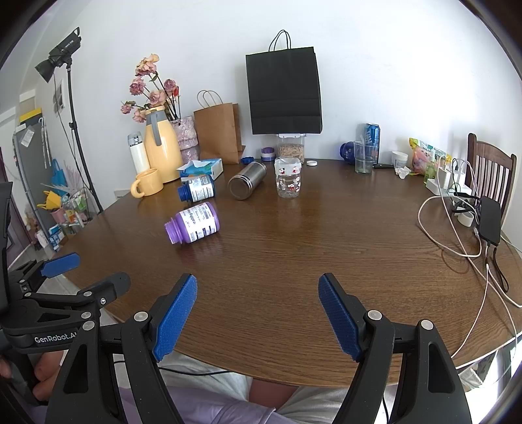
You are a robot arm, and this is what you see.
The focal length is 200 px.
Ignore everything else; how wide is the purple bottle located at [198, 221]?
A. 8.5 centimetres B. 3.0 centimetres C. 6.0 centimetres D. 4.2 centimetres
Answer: C.
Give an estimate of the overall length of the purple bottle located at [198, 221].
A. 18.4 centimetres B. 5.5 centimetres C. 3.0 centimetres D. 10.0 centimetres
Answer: D.
